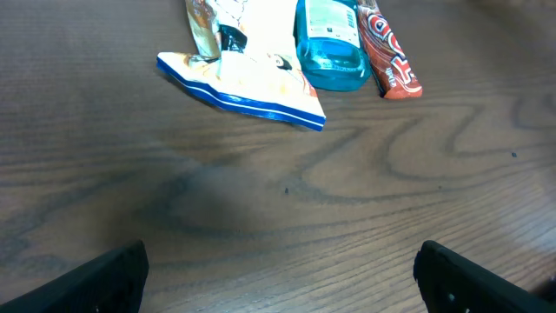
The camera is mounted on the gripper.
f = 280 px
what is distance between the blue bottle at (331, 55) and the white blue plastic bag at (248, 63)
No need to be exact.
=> Looks like 9 cm.
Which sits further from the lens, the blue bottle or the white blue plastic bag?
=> The more distant is the blue bottle.
